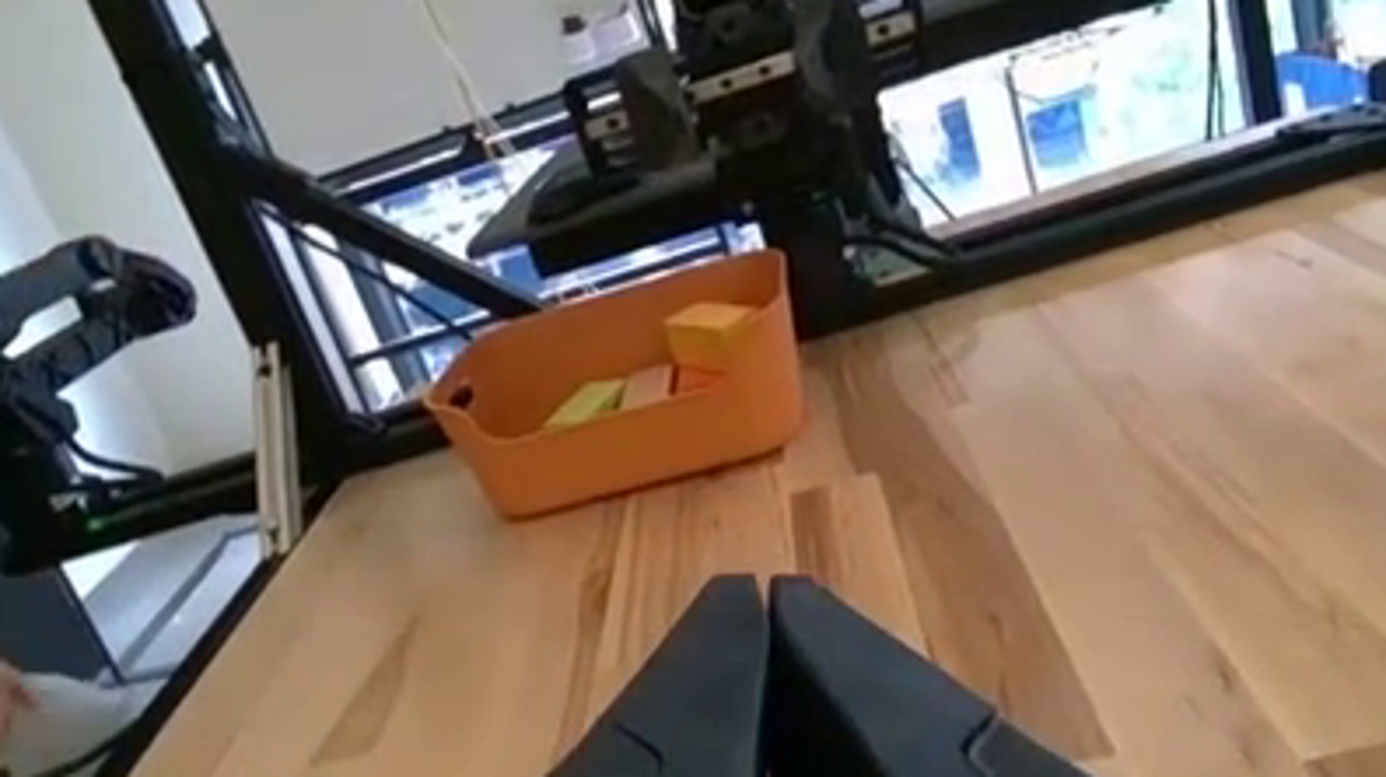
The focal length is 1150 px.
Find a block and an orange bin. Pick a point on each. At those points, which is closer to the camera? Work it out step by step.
Block: at (701, 330), depth ≈ 63.5 cm
Orange bin: at (586, 341), depth ≈ 71.2 cm
Comparison: 63.5 < 71.2
Closer: block
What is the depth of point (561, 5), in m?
3.104
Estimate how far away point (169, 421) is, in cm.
333.7
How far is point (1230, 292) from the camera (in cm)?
60.7
